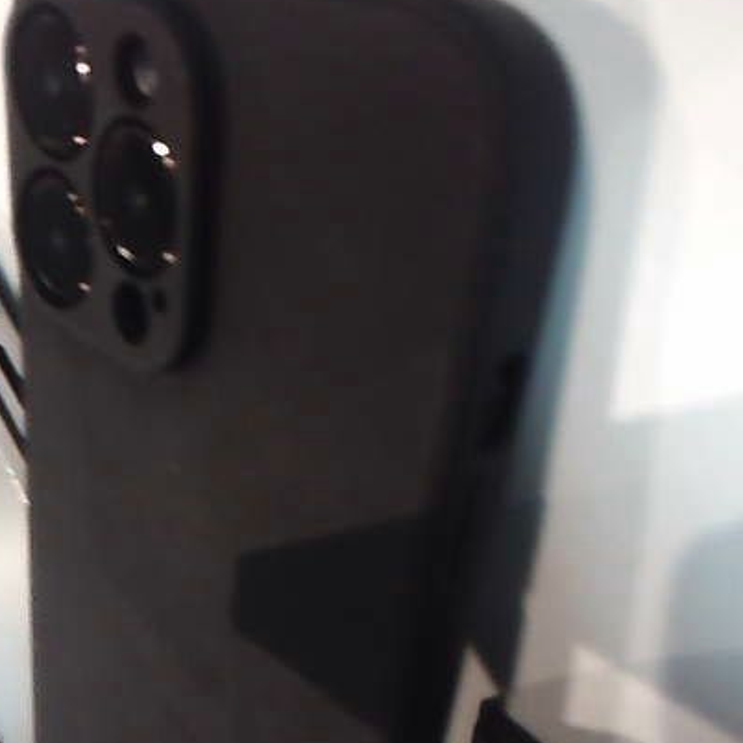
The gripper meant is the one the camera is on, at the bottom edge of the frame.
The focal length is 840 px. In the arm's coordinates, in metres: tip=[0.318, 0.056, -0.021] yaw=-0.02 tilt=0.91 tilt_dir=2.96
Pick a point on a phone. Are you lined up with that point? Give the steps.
Phone: at (289, 183)
Where the gripper would land, going straight down: (284, 711)
Offset right in the picture ≈ -0.001 m
Offset up in the picture ≈ 0.061 m
Picture right, in the arm's axes = (cos(yaw), sin(yaw)) = (cos(-0.02), sin(-0.02)) = (1.000, -0.020)
Picture up, in the arm's axes = (-sin(yaw), cos(yaw)) = (0.020, 1.000)
Move = offset right * picture right + offset up * picture up = -0.001 * (1.000, -0.020) + 0.061 * (0.020, 1.000) = (0.000, 0.061) m
Goal = tip + move = (0.318, 0.056) + (0.000, 0.061) = (0.318, 0.117) m
Length of the move = sqrt(0.000^2 + 0.061^2) = 0.061 m
Lined up (within 0.02 m)? 0.061 >= 0.02, so no
